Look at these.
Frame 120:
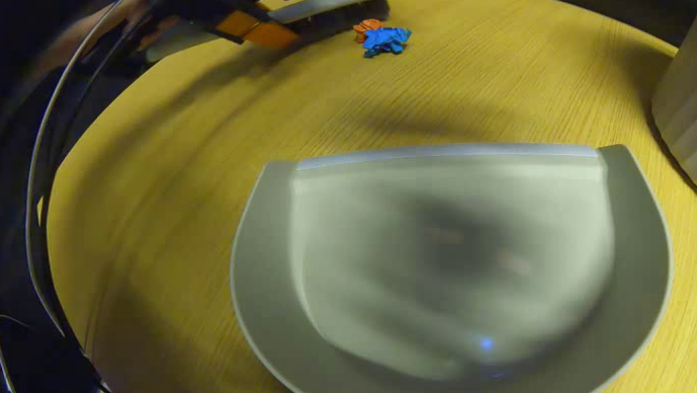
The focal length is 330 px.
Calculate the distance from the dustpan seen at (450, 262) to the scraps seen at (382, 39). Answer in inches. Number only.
9.2
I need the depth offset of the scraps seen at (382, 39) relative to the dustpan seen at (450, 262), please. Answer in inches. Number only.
4.7
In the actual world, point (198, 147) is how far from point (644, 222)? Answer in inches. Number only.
12.7
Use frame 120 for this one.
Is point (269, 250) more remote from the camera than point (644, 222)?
yes
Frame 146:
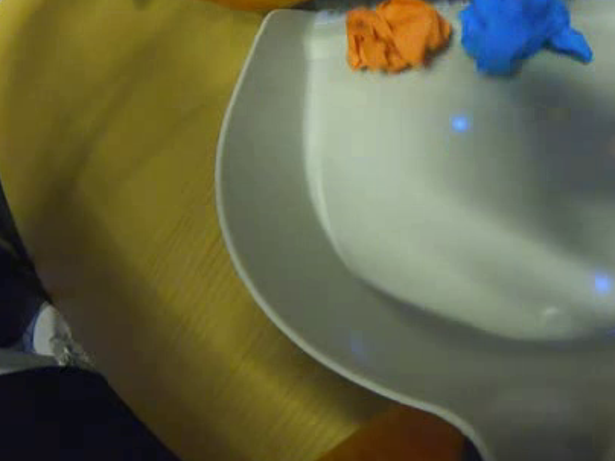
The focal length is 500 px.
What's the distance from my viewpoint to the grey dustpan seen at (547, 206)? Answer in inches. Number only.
5.1
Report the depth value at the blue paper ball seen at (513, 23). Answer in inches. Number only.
5.3
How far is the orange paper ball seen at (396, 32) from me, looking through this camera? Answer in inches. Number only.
6.2
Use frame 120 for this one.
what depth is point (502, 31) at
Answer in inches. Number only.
11.1
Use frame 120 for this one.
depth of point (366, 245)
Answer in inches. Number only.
6.3
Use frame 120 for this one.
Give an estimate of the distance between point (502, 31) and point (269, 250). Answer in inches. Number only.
12.8
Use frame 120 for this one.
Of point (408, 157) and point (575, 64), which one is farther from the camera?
point (575, 64)
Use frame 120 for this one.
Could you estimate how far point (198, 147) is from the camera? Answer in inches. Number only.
10.6
